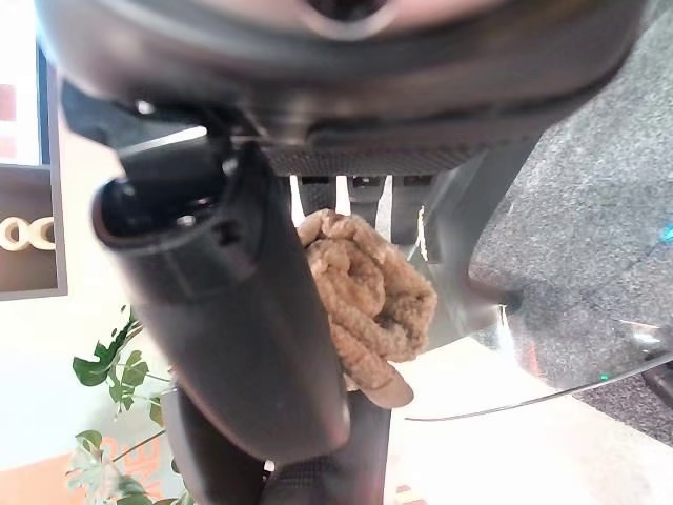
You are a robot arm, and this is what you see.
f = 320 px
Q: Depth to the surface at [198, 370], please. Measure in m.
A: 0.073 m
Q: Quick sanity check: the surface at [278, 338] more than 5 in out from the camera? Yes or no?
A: no
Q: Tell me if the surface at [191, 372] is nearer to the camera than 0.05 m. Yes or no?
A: no
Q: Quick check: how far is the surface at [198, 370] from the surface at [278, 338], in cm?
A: 1.9 cm
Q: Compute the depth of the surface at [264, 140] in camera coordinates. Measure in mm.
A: 62 mm
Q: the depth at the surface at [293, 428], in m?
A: 0.093 m
